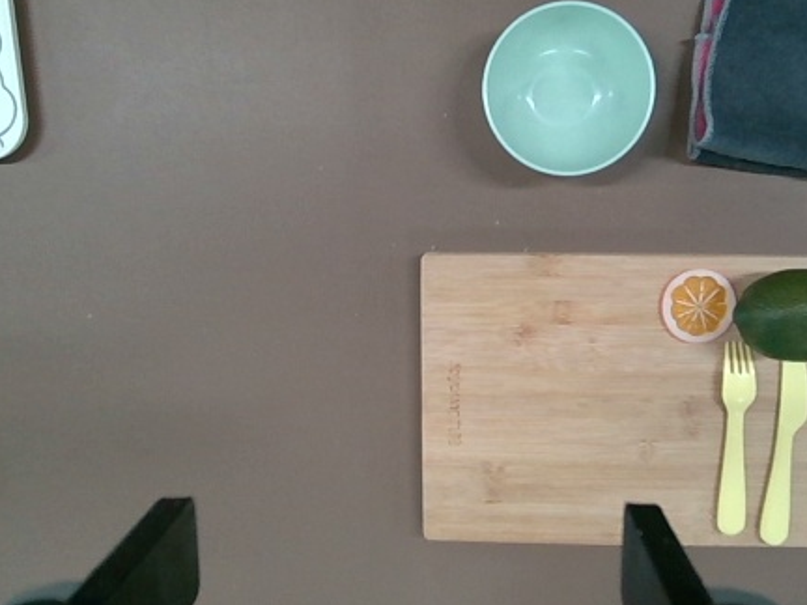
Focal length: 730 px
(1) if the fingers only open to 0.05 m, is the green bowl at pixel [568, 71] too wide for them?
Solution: yes
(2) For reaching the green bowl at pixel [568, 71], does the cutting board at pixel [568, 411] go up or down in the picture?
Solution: up
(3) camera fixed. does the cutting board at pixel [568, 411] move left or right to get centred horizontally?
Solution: left
